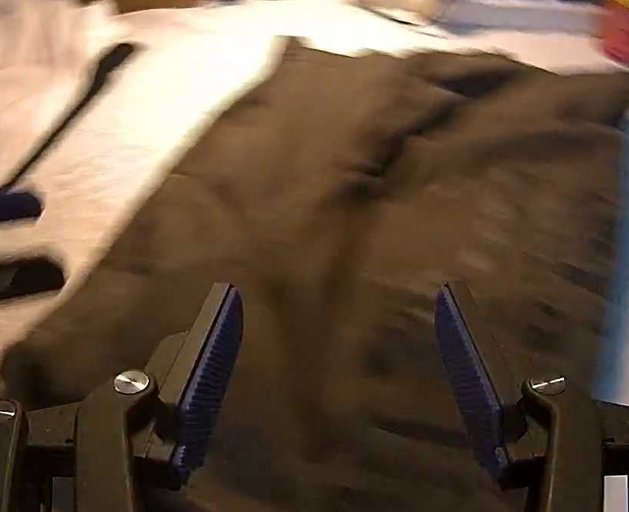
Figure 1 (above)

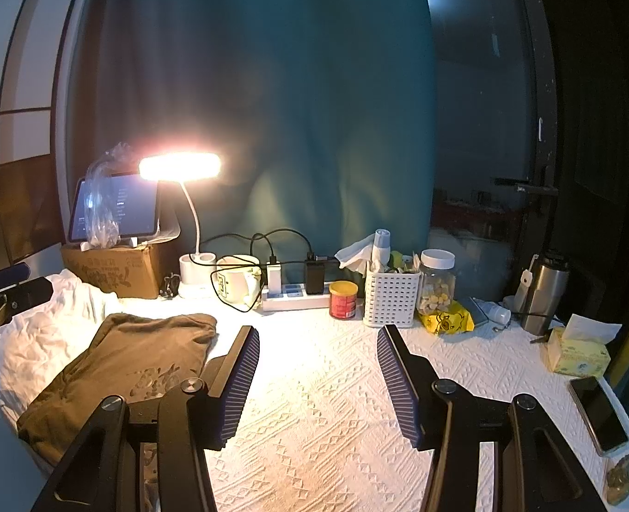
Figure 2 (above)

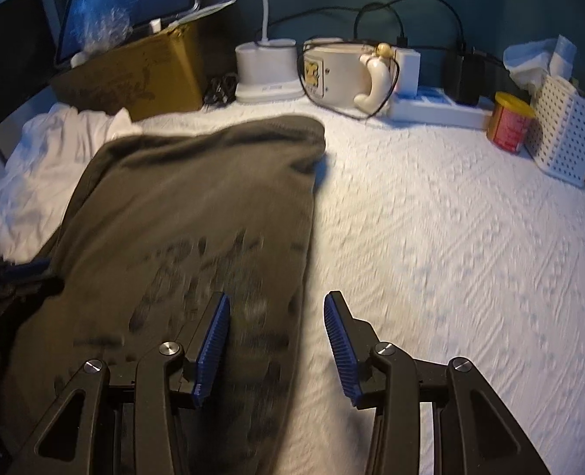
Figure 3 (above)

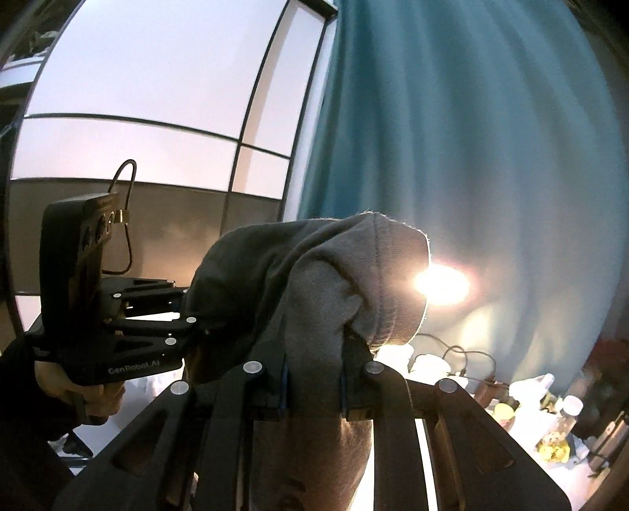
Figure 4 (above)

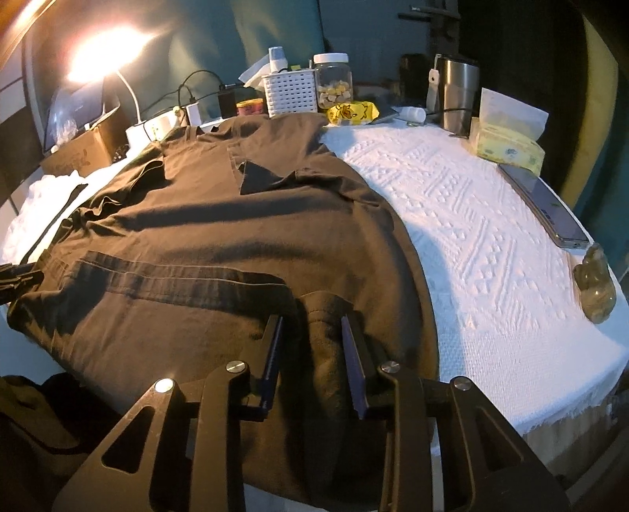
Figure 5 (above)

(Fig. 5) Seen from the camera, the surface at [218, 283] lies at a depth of 146 mm.
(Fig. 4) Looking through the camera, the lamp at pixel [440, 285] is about 501 mm away.
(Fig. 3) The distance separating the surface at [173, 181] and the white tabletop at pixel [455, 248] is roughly 226 mm.
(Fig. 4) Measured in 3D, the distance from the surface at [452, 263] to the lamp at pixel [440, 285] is 58 mm.
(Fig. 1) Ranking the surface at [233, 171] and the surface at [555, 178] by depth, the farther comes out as the surface at [233, 171].
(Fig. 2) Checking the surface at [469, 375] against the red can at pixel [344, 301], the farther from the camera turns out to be the red can at pixel [344, 301].
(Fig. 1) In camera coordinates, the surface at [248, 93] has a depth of 321 mm.
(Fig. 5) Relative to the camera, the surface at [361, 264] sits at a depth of 154 mm.
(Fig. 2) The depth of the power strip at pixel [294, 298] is 576 mm.
